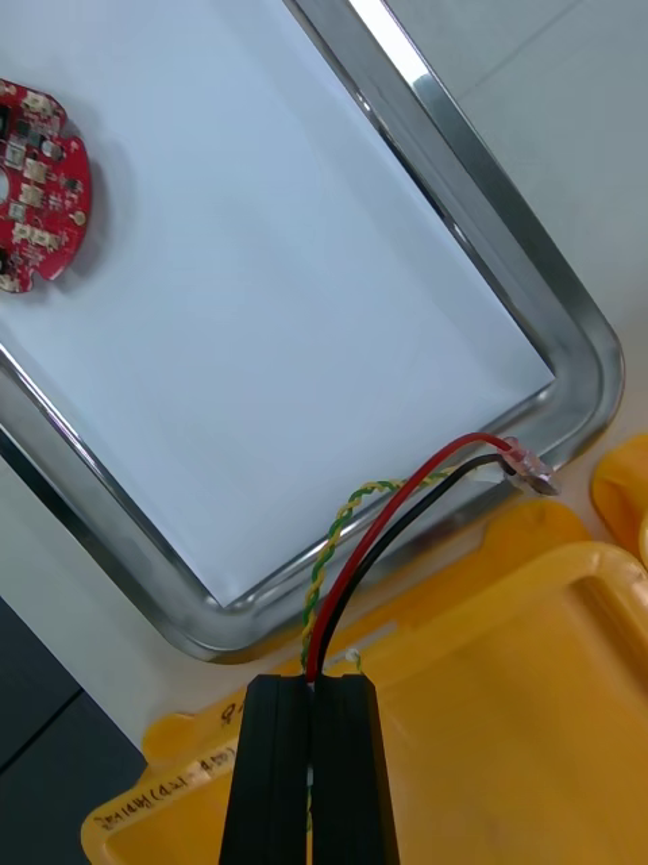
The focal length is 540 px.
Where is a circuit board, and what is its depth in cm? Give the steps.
Location: (46, 211)
Endpoints: (45, 95), (45, 279)
Size in the image = 279 - 95 = 184 px
Actual size ≈ 7.8 cm
Depth = focal length * actual size / size in the image = 540 * 7.8 / 184 = 22.9 cm
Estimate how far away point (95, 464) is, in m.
0.285
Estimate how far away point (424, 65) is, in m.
0.200
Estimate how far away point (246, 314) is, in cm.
26.0
